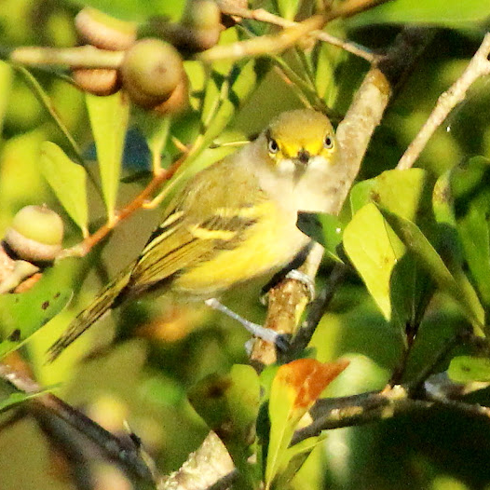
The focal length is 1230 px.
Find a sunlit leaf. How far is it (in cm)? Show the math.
Position in the image: (223, 102)
Endpoints: (174, 188), (247, 60)
Size in the image = sqrt((247 - 174)^2 + (188 - 60)^2) = 147 px
Physical size: about 5.0 cm
Depth = focal length * physical size / size in the image = 1230 * 5.0 / 147 = 41.8 cm
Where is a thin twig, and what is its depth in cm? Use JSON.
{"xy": [80, 423], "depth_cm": 38.4}
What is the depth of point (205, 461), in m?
0.377
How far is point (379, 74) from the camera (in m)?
0.480
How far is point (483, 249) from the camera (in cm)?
31.2
